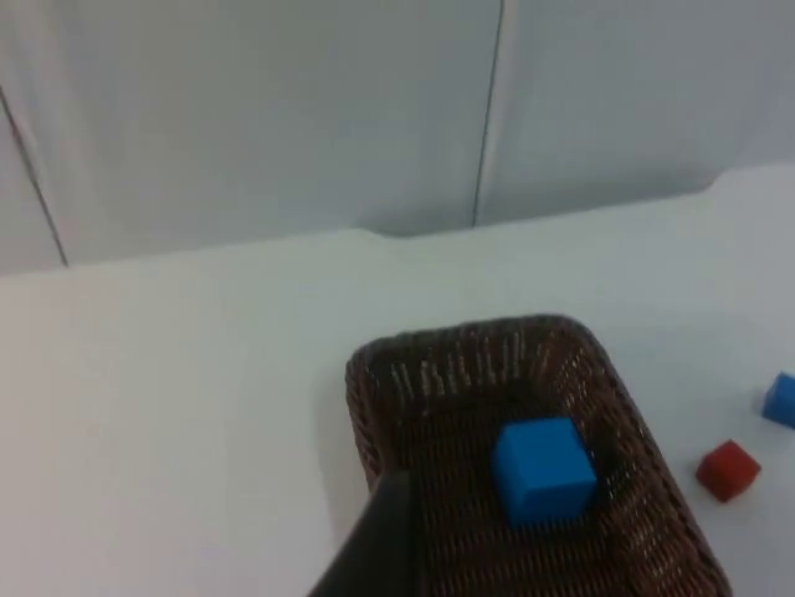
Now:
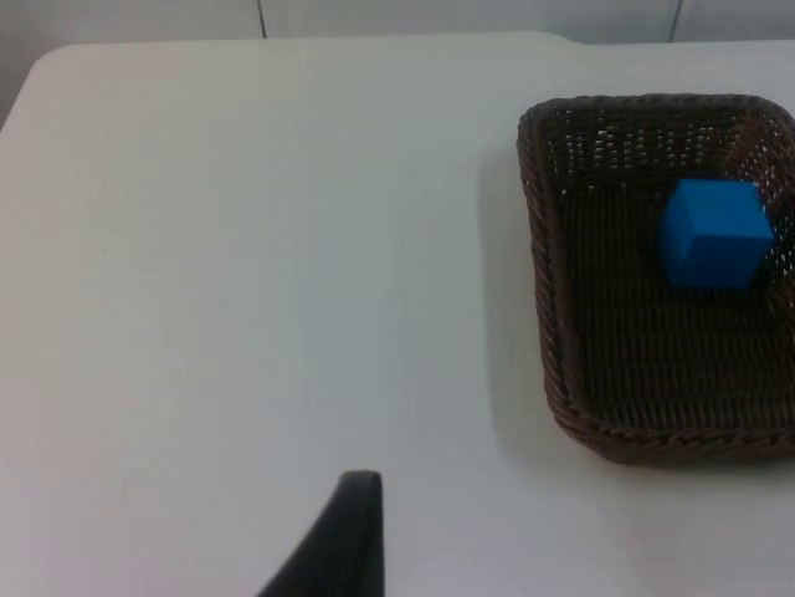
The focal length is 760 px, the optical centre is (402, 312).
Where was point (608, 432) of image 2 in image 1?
out of view
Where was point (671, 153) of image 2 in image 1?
[491, 373]
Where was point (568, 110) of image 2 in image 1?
[390, 351]
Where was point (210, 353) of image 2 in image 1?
out of view
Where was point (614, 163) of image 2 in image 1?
[441, 389]
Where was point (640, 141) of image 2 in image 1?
[462, 365]
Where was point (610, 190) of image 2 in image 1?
[442, 415]
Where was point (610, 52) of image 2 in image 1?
[422, 247]
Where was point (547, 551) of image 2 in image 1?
out of view
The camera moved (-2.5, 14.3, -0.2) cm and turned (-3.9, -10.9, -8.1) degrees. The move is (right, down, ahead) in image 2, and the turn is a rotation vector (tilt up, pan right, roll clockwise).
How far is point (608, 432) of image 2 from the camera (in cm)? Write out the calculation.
Match in image 1: out of view, so can't triangulate
Depth: about 38.1 cm
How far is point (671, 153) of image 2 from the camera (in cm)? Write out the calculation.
Match in image 1: (491, 373)
Lens distortion: small
Corrected for the turn = (491, 373) rotated by (3.9, 10.9, 8.1) degrees = (635, 345)
Shift in y = 345 - 153 = 192 px
Pixels from centre = 345 - 312 = 33 px
Depth = (focal length * move down - pixels from centre * move ahead) / shift = (760 * 14.3 - 33 * (-0.2)) / 192 = (10868 - (-6.6)) / 192 = 10874.6 / 192 = 56.6 cm
